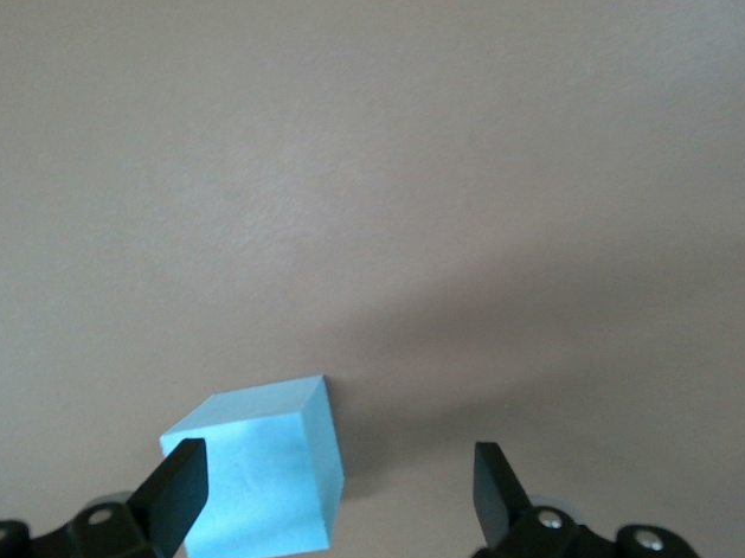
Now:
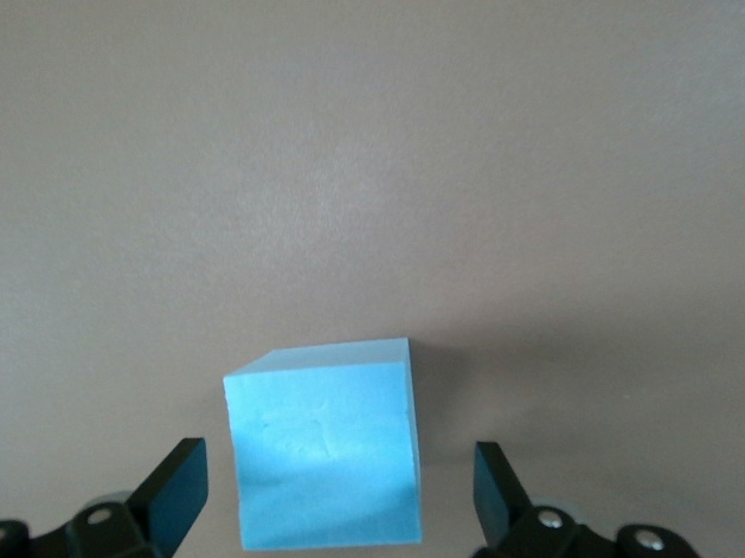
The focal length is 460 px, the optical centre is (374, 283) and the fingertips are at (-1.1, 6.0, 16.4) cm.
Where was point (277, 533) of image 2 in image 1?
[216, 556]
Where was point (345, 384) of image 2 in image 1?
[257, 433]
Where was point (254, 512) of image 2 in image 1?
[196, 538]
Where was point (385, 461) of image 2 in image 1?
[294, 489]
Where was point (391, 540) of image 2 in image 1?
[305, 549]
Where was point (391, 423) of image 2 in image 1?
[296, 460]
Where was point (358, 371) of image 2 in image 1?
[266, 422]
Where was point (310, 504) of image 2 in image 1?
[239, 527]
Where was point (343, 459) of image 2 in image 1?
[261, 491]
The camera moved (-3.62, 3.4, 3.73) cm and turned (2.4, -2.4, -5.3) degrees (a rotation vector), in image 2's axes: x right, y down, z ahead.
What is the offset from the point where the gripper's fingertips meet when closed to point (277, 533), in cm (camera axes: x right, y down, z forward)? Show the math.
In image 1: (216, 556)
Lens distortion: small
Without the rotation = (216, 556) rotated by (-2.4, 2.4, 5.3) degrees = (208, 563)
Disparity in x = 208 - 277 = -69 px
Pixels from centre = 208 - 374 = -166 px
Depth = (focal length · move right - pixels from centre · move ahead) / disparity = (460 · (-3.62) - (-166) · 3.73) / (-69) = (-1665.2 - (-619.18)) / (-69) = -1046.02 / (-69) = 15.2 cm
Right of the camera = (x - centre x) · depth / focal length = (277 - 374) · 15.2 / 460 = -3.2 cm
Down from the camera = (y - centre y) · depth / focal length = (533 - 283) · 15.2 / 460 = 8.3 cm
From the fingertips = (right, down, depth) - fingertips = (-3.2, 8.3, 15.2) - (-1.1, 6.0, 16.4) = (-2.1, 2.3, -1.2) cm
Between the fingers? no
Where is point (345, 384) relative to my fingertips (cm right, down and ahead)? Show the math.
In image 1: (257, 433)
Lens distortion: small
Without the rotation = (257, 433) rotated by (-2.4, 2.4, 5.3) degrees = (262, 442)
Disparity in x = 262 - 345 = -83 px
Pixels from centre = 262 - 374 = -112 px
Depth = (focal length · move right - pixels from centre · move ahead) / disparity = (460 · (-3.62) - (-112) · 3.73) / (-83) = (-1665.2 - (-417.76)) / (-83) = -1247.44 / (-83) = 15.0 cm
Right of the camera = (x - centre x) · depth / focal length = (345 - 374) · 15.0 / 460 = -0.9 cm
Down from the camera = (y - centre y) · depth / focal length = (384 - 283) · 15.0 / 460 = 3.3 cm
From the fingertips = (right, down, depth) - fingertips = (-0.9, 3.3, 15.0) - (-1.1, 6.0, 16.4) = (0.2, -2.7, -1.4) cm
Between the fingers? no
